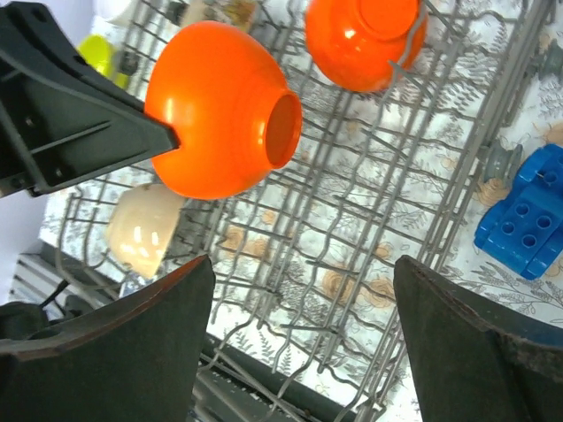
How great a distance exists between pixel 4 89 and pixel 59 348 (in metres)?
0.197

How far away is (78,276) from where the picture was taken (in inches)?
25.18

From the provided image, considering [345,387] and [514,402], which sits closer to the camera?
[514,402]

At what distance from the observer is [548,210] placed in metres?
0.255

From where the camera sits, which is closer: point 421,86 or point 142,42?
point 421,86

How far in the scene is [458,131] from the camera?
331 millimetres

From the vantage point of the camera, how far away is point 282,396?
0.397m

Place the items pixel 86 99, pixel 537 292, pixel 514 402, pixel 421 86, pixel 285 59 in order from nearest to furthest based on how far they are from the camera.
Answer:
1. pixel 514 402
2. pixel 86 99
3. pixel 537 292
4. pixel 421 86
5. pixel 285 59

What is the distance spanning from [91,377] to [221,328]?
403 millimetres

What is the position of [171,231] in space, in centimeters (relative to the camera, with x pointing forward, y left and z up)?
(41.3, 11.6, -2.2)

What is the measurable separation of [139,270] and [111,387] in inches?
14.85

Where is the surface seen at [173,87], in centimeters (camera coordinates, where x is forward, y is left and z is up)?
(19.9, 5.5, 6.3)

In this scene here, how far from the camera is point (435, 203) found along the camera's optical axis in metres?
0.333

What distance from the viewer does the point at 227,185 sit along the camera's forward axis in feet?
0.732

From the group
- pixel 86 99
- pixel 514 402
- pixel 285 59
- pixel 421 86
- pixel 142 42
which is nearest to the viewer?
pixel 514 402

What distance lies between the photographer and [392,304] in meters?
0.342

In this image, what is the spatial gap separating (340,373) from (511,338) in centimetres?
32.6

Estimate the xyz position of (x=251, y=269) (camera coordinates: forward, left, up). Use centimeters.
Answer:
(44.0, 3.3, -6.7)

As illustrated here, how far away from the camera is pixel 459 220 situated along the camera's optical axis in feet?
0.900

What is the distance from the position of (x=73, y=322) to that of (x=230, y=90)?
0.147m

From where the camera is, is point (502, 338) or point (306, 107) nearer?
point (502, 338)

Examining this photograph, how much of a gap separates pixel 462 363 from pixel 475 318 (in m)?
0.011

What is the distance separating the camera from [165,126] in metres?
0.202
